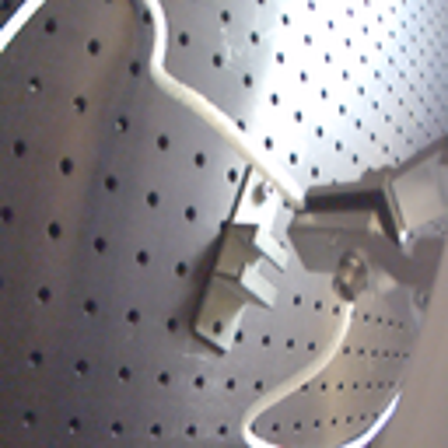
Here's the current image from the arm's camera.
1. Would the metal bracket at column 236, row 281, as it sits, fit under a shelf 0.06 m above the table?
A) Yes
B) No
A) Yes
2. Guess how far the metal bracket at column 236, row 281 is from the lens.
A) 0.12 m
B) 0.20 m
B) 0.20 m
